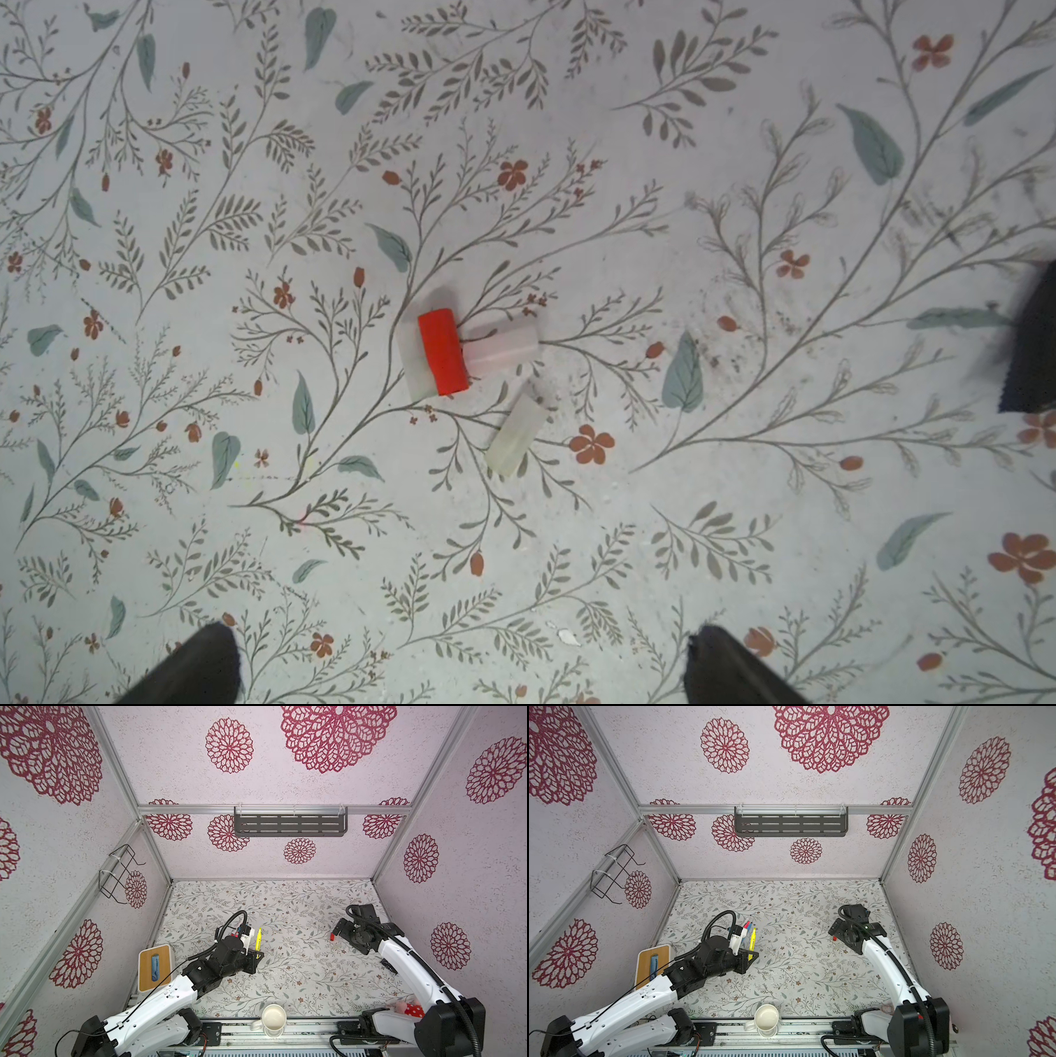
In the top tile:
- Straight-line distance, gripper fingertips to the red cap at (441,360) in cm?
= 14
